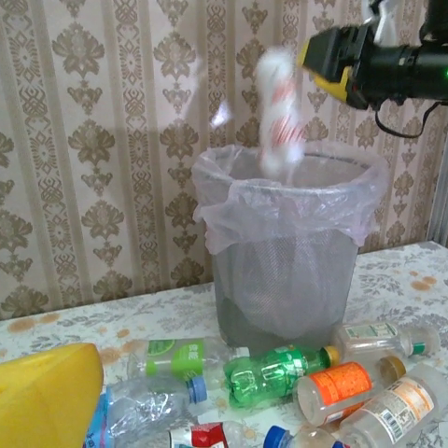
- In normalised coordinates running from -1 at the right edge to +1 at the left edge, is the orange NFC bottle near (326, 396)'s horizontal coordinate positive or negative?
(a) positive
(b) negative
- (b) negative
- If you stood opposite the camera facing the lens, which side is the orange NFC bottle near (326, 396) on, left or right?
(a) left
(b) right
- (a) left
